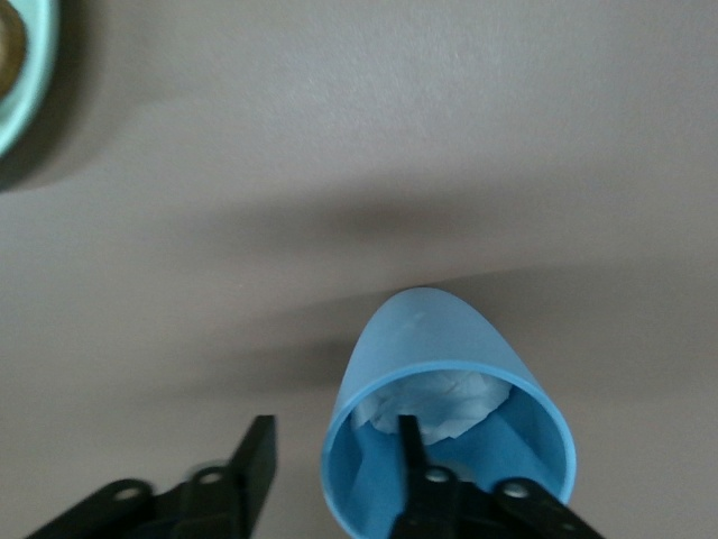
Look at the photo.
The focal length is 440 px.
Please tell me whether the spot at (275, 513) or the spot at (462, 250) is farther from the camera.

spot at (275, 513)

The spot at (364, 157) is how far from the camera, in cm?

21

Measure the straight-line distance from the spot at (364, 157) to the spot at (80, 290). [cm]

17

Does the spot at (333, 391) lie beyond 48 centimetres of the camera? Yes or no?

No

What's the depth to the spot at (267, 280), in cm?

23

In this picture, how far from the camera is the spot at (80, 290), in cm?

24

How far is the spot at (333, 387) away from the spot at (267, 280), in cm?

7

